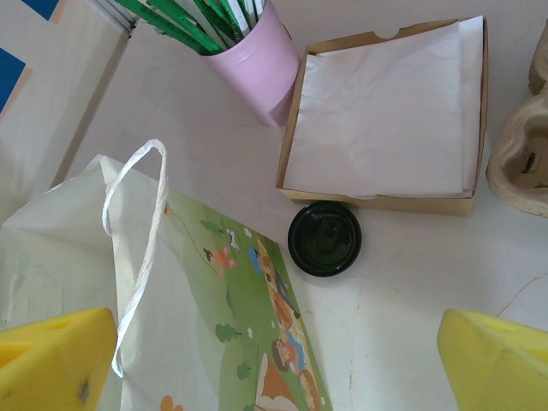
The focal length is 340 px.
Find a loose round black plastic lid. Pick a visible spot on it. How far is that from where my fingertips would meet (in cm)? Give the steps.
Where the fingertips would meet: pixel (277, 325), depth ≈ 9.4 cm
Loose round black plastic lid: pixel (324, 238), depth ≈ 40.9 cm
Forward = object depth - fingertip depth = 40.9 - 9.4 = 31.5 cm
Right of the fingertips ≈ 6.1 cm
Down from the fingertips ≈ 0.6 cm
Straight-line distance = √(forward² + right² + down²) = √(31.5² + 6.1² + 0.6²) = 32.1 cm
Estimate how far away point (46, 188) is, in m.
0.767
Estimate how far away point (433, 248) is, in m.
0.359
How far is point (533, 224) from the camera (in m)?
0.327
